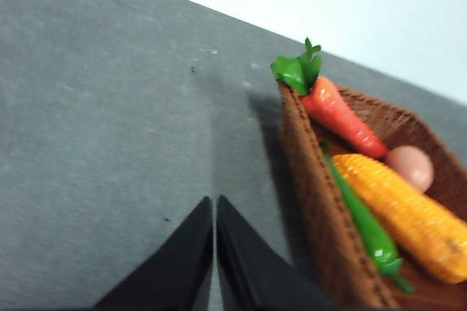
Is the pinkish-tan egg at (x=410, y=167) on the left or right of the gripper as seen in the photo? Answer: Right
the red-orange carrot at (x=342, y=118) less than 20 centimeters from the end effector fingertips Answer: No
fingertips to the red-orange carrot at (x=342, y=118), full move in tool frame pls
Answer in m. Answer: 0.135 meters right, then 0.067 meters down, then 0.262 meters forward
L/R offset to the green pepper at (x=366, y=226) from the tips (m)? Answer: 0.113 meters right
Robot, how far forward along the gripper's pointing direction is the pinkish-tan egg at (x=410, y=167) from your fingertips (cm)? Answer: 22.5 centimeters
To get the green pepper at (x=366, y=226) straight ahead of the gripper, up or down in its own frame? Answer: Down
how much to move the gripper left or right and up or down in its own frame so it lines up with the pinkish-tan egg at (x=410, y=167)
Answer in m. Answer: 0.196 meters right, then 0.105 meters down
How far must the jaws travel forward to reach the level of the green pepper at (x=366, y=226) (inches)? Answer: 4.9 inches
